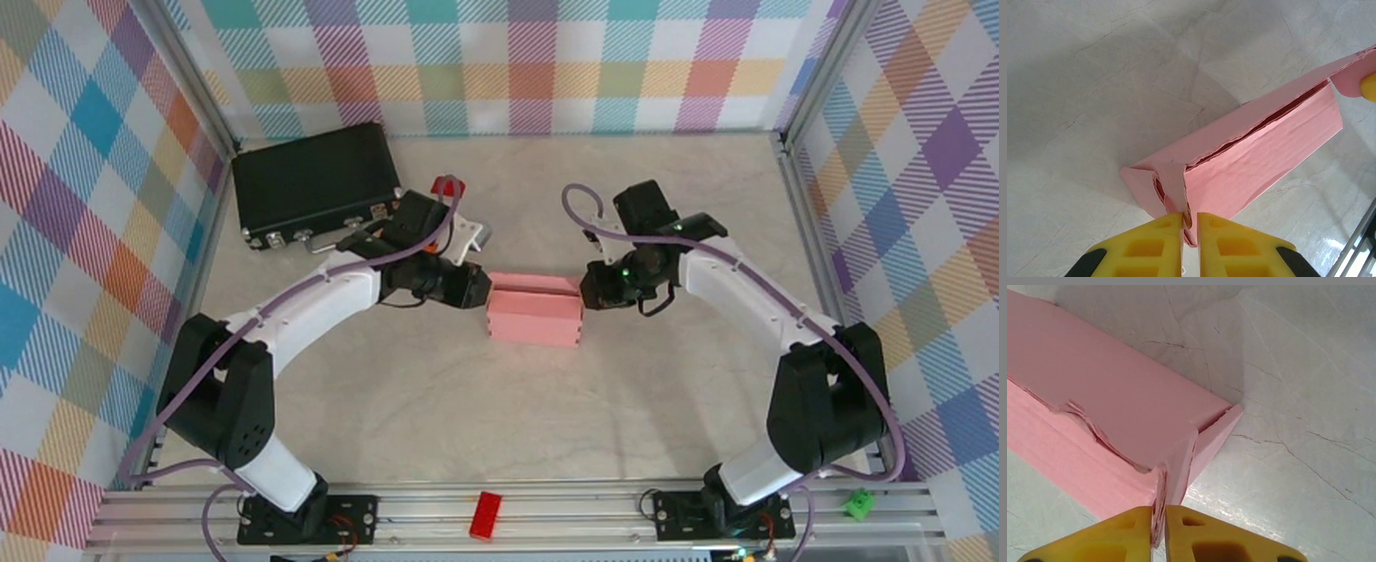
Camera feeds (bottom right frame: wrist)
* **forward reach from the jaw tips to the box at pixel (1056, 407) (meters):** 0.017
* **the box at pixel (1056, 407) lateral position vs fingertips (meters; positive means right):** -0.030
